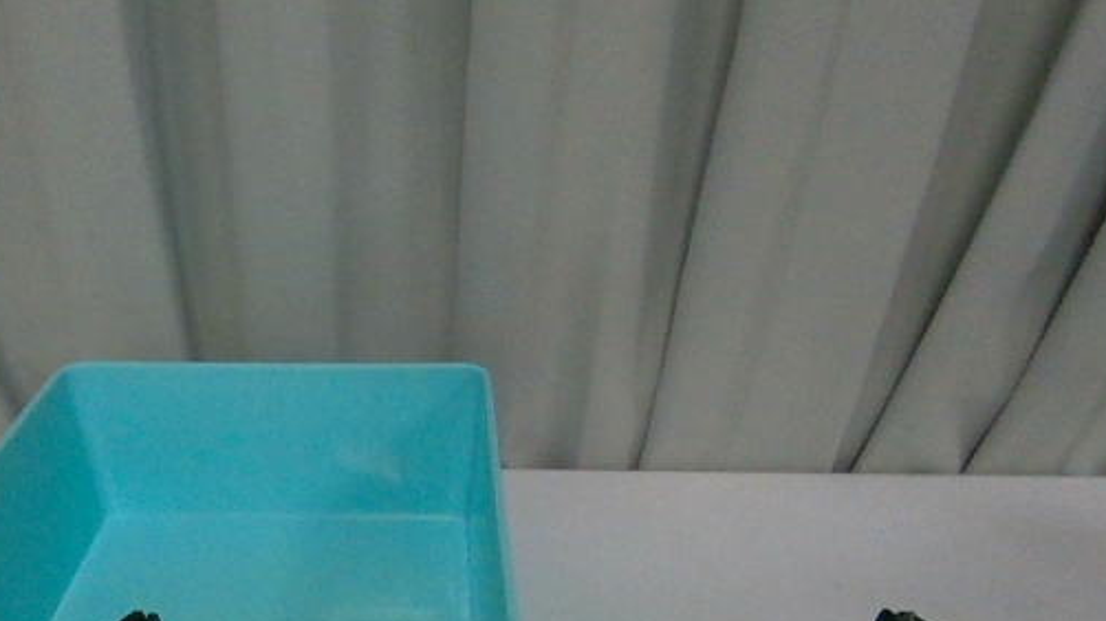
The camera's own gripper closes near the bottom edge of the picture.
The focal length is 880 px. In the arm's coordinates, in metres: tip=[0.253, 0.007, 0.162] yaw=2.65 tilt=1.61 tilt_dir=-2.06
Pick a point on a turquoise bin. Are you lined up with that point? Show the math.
Turquoise bin: pixel (302, 518)
Going straight down, the gripper lands: below the picture
Error right in the picture ≈ -0.078 m
Error up in the picture ≈ 0.368 m
Picture right, in the arm's axes = (cos(yaw), sin(yaw)) = (cos(2.65), sin(2.65)) = (-0.882, 0.472)
Picture up, in the arm's axes = (-sin(yaw), cos(yaw)) = (-0.472, -0.882)
Move = error right × picture right + error up × picture up = -0.078 × (-0.882, 0.472) + 0.368 × (-0.472, -0.882) = (-0.105, -0.361) m
New position = tip + move = (0.253, 0.007) + (-0.105, -0.361) = (0.148, -0.354) m
Distance to move = √((-0.105)² + (-0.361)²) = 0.376 m
Lined up (within 0.02 m)? 0.376 ≥ 0.02, so no
